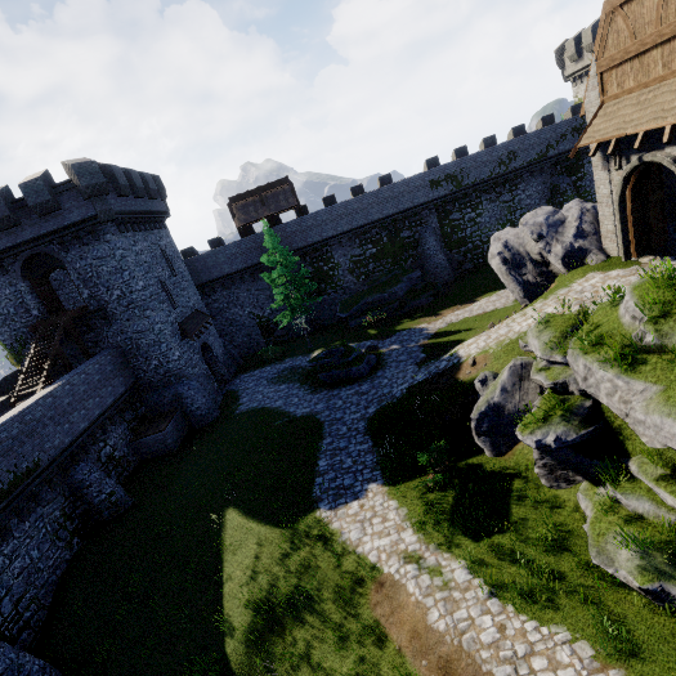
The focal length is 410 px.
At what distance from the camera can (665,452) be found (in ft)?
32.4

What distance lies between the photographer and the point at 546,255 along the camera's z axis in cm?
1941

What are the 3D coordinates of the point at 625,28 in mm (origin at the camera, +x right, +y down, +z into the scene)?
(9524, -10228, 13854)

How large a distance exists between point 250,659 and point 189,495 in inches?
365

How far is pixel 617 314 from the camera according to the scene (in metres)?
11.1

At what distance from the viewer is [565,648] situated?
8452mm

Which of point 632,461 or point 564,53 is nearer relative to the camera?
point 632,461

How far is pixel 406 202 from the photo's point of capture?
126 feet

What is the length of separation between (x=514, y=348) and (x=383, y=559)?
9.32 meters

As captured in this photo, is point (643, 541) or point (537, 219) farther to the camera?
point (537, 219)

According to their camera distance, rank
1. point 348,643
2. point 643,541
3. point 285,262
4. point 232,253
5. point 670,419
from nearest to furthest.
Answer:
point 670,419
point 643,541
point 348,643
point 285,262
point 232,253

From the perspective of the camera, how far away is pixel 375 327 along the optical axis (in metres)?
33.8

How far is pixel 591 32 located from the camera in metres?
37.0

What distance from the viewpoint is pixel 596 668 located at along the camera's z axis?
7.94 metres

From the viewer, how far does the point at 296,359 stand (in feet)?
109

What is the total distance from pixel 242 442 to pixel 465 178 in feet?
101

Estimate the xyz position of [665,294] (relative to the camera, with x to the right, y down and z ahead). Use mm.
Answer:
(7863, -1041, 9833)

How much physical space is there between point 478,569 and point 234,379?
89.1ft

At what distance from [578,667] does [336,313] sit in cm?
3159

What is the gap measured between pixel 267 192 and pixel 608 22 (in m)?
29.9

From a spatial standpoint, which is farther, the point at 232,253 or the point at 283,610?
the point at 232,253

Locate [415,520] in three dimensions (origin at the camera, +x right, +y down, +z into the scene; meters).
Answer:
(2.51, 5.96, 13.19)

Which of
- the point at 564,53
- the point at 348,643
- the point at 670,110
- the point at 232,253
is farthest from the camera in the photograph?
the point at 564,53
